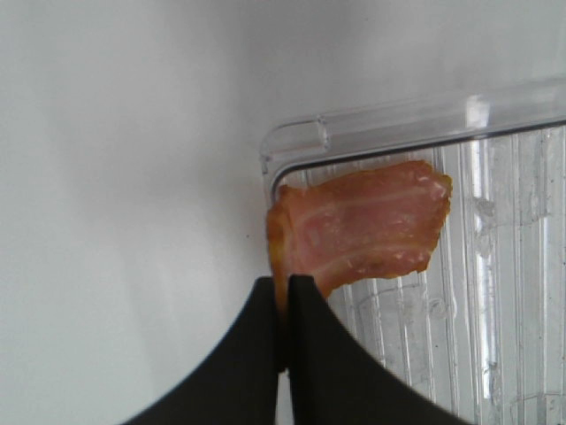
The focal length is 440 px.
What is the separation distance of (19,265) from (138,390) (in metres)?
0.075

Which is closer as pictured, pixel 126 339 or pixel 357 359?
pixel 357 359

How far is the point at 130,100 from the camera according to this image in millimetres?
168

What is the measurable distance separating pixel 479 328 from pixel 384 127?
10.7 centimetres

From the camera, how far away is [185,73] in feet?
0.551

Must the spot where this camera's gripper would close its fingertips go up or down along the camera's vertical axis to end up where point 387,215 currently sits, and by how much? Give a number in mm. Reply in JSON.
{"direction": "up", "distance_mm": 22}

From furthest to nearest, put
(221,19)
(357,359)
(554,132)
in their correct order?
(554,132) > (221,19) > (357,359)

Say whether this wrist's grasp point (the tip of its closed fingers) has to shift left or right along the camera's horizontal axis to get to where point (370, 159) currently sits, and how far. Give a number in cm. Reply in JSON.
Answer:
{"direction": "right", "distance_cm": 3.7}

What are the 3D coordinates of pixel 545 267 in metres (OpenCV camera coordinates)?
(0.121, 0.034, 0.202)

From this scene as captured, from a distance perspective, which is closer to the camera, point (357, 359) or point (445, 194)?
point (357, 359)

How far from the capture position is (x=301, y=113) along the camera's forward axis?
0.176 m

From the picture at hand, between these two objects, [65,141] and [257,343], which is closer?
[257,343]

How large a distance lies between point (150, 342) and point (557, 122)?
197 millimetres

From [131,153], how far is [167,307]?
6.8 centimetres

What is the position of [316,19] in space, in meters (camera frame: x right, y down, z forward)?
(0.013, -0.066, 0.168)

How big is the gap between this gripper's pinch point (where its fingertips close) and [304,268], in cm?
5.2

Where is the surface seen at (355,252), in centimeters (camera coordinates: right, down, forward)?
(3.1, 2.5, 18.3)

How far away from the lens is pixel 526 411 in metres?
0.219

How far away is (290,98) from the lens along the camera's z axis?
17.4 centimetres

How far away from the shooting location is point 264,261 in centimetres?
18.9

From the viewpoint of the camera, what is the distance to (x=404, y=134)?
181mm

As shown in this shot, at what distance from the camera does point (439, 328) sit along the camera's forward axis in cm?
20.5

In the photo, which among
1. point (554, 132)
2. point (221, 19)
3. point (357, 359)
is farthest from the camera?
point (554, 132)

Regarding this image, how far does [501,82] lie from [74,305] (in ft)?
0.655

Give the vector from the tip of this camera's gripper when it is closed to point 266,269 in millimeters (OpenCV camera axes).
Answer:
(-6, 2, 70)

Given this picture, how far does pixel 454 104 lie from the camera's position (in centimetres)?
18.0

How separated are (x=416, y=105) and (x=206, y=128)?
0.086m
